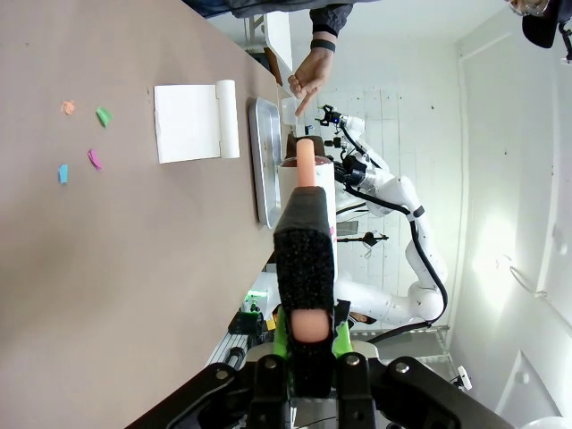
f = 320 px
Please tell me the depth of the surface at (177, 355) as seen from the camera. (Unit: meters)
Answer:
0.415 m
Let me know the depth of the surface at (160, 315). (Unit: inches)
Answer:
15.1 in
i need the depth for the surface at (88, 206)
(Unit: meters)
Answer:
0.268 m
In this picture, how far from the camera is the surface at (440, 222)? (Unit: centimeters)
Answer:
376.0 cm
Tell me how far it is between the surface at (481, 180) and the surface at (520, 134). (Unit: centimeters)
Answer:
94.3 cm
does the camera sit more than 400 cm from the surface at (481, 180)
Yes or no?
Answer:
No
